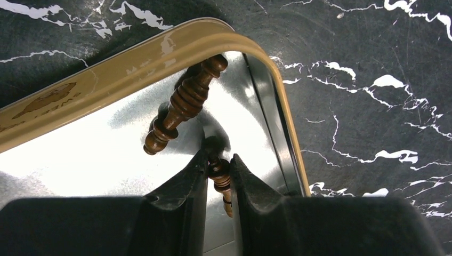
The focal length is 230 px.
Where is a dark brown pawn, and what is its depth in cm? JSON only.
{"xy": [188, 97], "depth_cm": 11.3}
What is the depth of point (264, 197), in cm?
7.7
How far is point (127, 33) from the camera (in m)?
0.111
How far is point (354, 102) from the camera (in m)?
0.161
